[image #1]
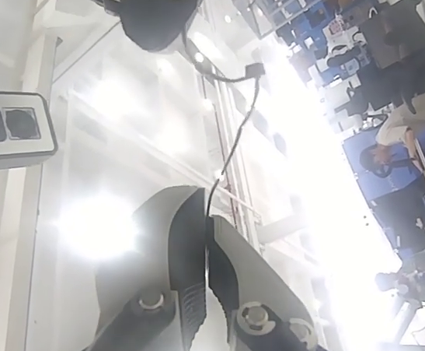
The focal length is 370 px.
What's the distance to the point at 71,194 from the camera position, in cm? Around 482 cm.
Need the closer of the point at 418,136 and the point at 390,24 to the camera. The point at 418,136.
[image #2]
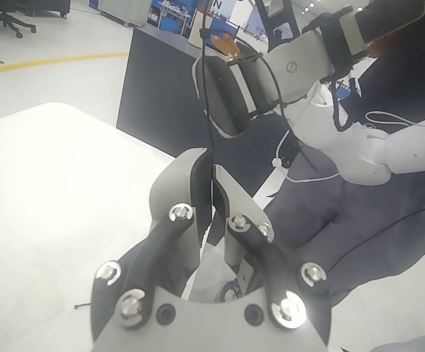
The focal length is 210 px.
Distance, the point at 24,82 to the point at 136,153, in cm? Around 190 cm.
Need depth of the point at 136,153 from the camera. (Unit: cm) Around 60 cm.
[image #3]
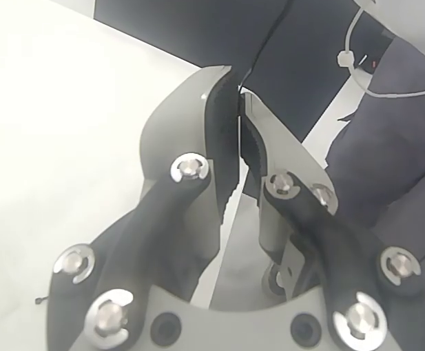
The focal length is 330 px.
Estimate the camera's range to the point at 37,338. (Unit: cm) Around 33 cm.
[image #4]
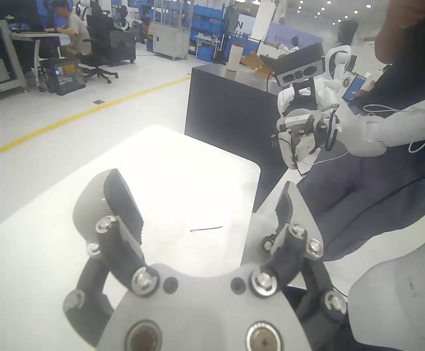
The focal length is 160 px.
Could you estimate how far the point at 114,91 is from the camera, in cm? Around 253 cm.
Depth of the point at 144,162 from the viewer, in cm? Around 61 cm.
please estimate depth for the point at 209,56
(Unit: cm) Around 503 cm.
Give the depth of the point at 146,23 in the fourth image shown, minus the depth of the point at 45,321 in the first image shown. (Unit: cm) 68 cm.
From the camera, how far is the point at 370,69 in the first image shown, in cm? Around 412 cm.
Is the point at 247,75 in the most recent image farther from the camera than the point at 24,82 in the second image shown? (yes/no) No.
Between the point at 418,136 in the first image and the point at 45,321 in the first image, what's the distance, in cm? Around 408 cm.
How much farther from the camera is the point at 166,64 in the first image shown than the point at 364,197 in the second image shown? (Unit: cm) 661 cm.
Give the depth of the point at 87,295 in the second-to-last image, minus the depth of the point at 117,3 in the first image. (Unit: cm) -6 cm.
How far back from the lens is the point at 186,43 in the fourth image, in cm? Around 471 cm.
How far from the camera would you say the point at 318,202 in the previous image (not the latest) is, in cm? Around 9 cm.
